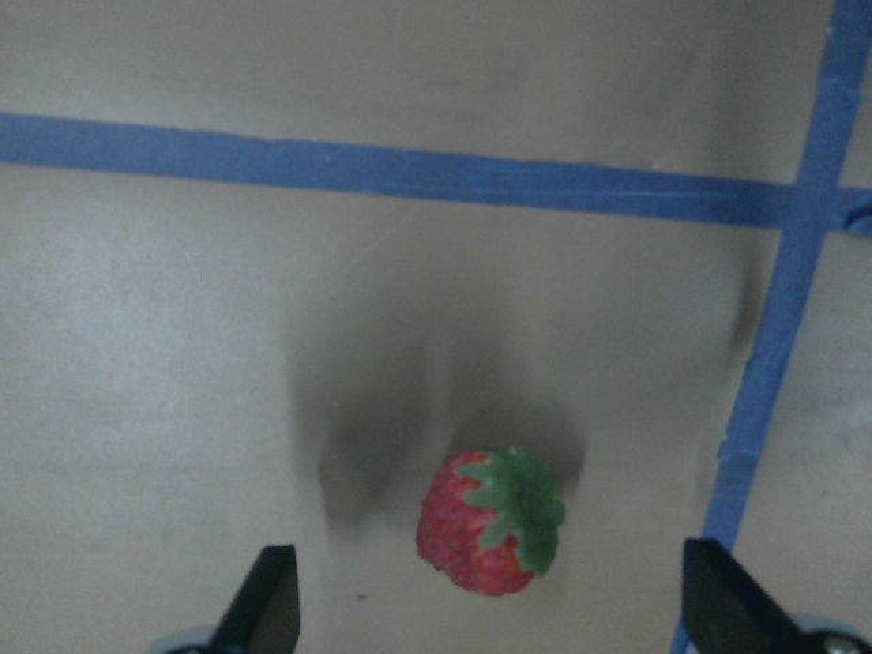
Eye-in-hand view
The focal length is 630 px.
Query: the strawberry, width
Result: 0.029 m.
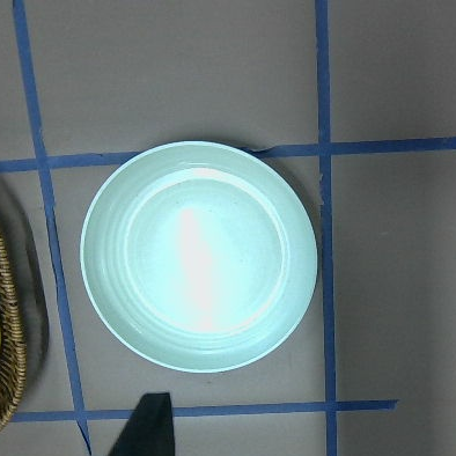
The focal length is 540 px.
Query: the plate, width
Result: 0.197 m.
